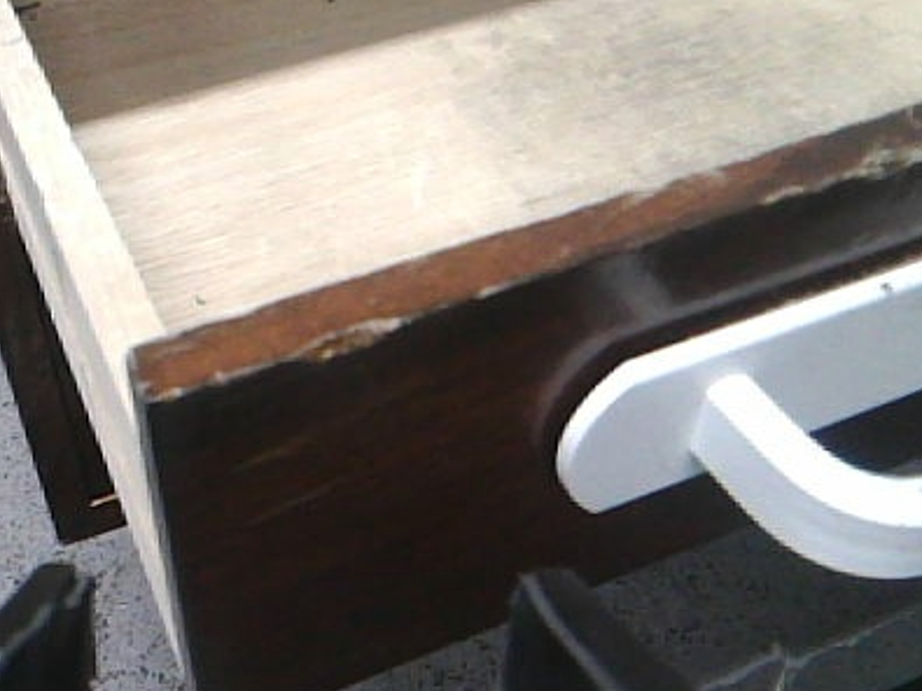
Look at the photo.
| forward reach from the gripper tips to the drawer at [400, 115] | 20.3 cm |
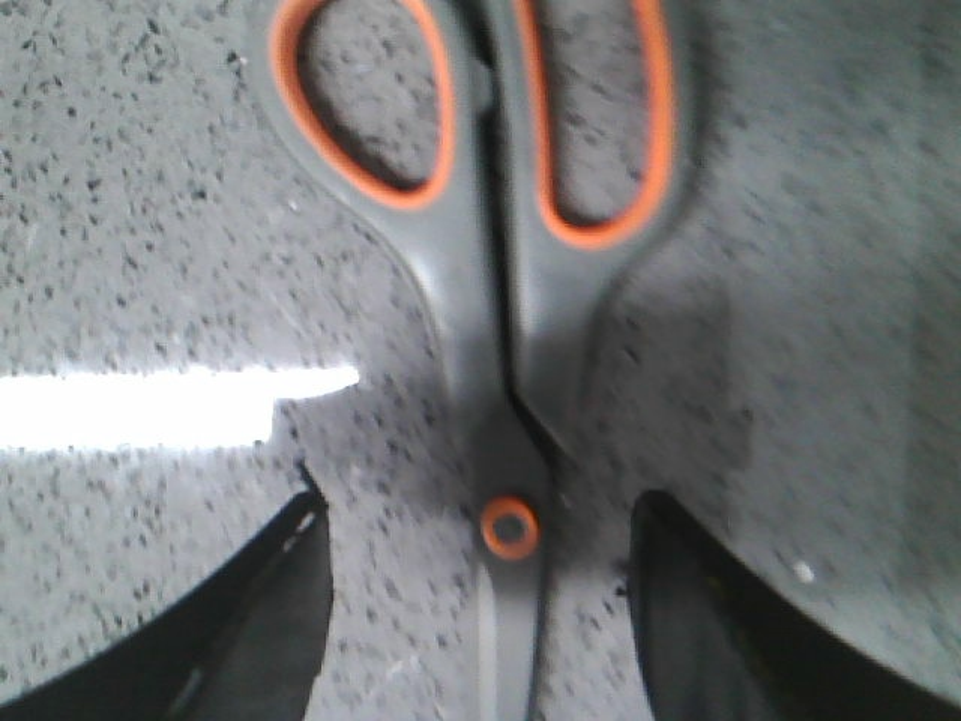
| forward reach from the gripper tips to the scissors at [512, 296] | 3.2 cm |
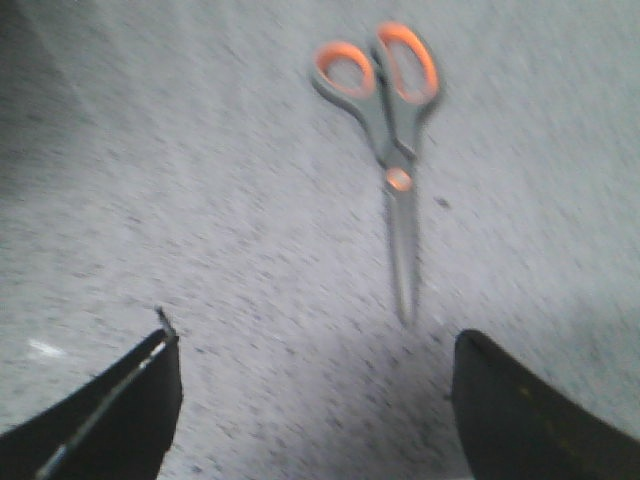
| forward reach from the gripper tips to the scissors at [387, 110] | 19.2 cm |
